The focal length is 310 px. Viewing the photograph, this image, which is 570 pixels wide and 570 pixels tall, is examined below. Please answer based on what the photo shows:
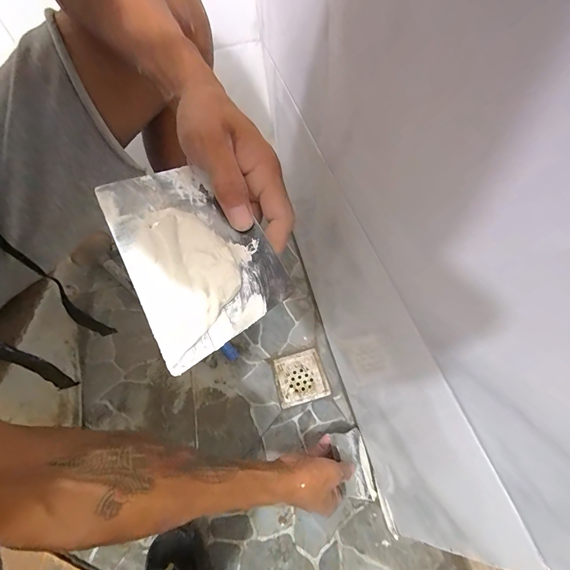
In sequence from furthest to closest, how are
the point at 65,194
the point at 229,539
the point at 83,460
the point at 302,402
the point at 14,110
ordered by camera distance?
the point at 302,402
the point at 229,539
the point at 65,194
the point at 14,110
the point at 83,460

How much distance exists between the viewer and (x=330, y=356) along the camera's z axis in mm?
629

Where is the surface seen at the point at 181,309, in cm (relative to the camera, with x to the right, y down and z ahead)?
(-6.6, 1.6, 19.9)

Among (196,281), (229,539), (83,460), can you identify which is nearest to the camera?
(196,281)

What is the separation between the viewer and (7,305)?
356 mm

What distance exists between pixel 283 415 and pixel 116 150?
0.489 meters

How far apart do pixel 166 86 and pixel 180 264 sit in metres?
0.161

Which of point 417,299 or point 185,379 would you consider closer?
point 417,299

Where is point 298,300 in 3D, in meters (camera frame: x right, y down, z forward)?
(0.030, 0.033, 0.700)

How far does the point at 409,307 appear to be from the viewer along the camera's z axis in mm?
225

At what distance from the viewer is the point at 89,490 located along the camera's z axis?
24.0 cm

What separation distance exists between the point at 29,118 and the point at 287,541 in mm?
628

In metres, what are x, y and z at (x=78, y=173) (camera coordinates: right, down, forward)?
(-0.237, -0.128, 0.361)

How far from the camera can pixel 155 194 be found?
0.225 meters

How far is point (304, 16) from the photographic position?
0.293 meters

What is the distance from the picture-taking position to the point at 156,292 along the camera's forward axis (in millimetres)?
203

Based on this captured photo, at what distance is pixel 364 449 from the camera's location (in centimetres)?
51.3

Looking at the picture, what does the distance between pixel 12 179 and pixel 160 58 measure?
0.217 meters

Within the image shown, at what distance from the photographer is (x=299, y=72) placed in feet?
1.159

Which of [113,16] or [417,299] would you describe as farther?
[113,16]

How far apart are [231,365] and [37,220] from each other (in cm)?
40.3

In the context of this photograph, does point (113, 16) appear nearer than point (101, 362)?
Yes

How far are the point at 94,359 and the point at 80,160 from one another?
0.448 m
